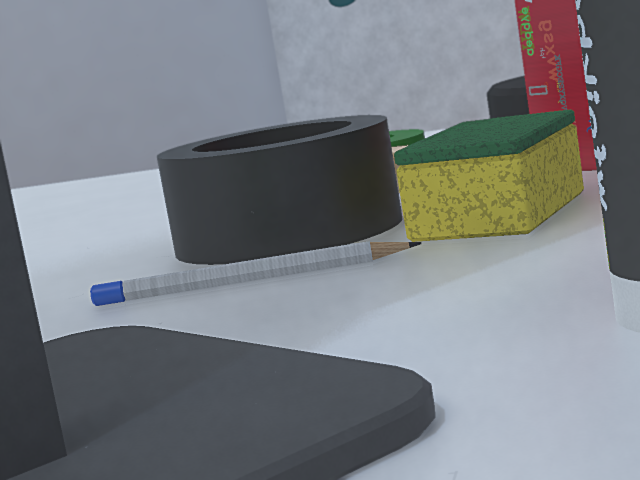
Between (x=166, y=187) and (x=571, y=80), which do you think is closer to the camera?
(x=166, y=187)

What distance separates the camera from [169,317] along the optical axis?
1.529ft

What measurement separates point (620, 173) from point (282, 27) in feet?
14.411

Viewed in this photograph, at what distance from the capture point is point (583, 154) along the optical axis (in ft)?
2.090

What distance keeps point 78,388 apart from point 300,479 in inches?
4.09

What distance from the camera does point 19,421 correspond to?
286 mm

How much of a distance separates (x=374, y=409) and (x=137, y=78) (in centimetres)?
376.9

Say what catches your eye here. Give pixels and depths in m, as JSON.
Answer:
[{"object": "pencil", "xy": [244, 271], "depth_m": 0.502}, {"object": "sponge", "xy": [489, 176], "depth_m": 0.507}]

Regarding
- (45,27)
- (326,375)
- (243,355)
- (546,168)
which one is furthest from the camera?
(45,27)

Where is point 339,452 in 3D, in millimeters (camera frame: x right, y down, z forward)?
(4, 47, 276)

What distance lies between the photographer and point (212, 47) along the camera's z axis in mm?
4343

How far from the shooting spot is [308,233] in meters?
0.542

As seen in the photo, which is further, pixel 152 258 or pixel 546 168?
pixel 152 258

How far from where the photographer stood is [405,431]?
0.289 meters

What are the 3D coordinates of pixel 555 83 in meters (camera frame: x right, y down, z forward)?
(0.120, -0.080, 0.639)

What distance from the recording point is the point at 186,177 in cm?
55.2

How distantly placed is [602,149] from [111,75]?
3619 mm

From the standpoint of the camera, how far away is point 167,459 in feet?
0.918
